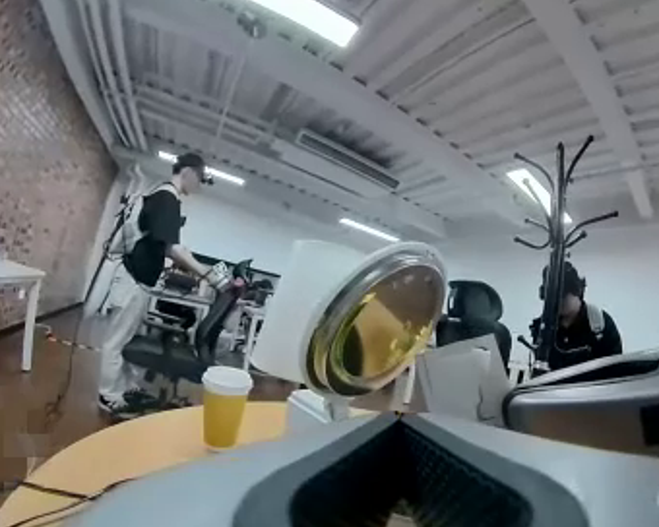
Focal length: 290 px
Question: Ranking the spot at pixel (223, 202) and the spot at pixel (272, 121) by distance from the camera, which comes out farther?
Answer: The spot at pixel (223, 202)

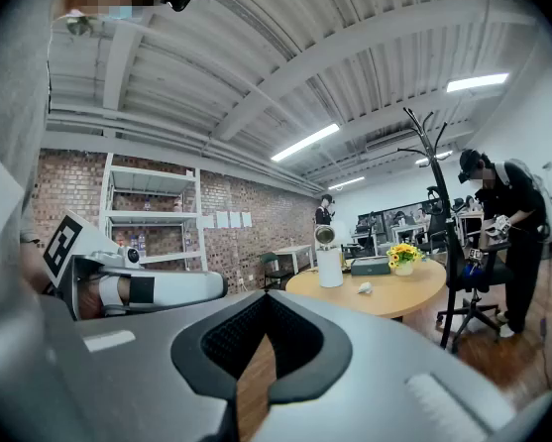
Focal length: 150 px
Question: Ranking the spot at pixel (235, 193) and the spot at pixel (159, 219) by distance from the camera, which comes out farther?
Answer: The spot at pixel (235, 193)

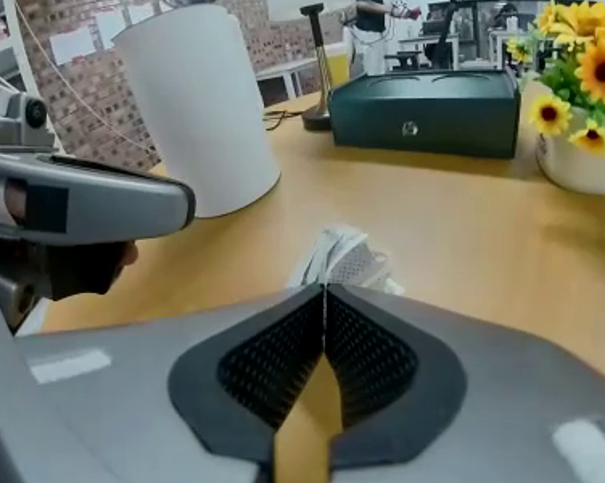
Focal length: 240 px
Question: Ranking the spot at pixel (512, 251) and the spot at pixel (494, 63) by distance from the camera, which comes out farther?
Answer: The spot at pixel (494, 63)

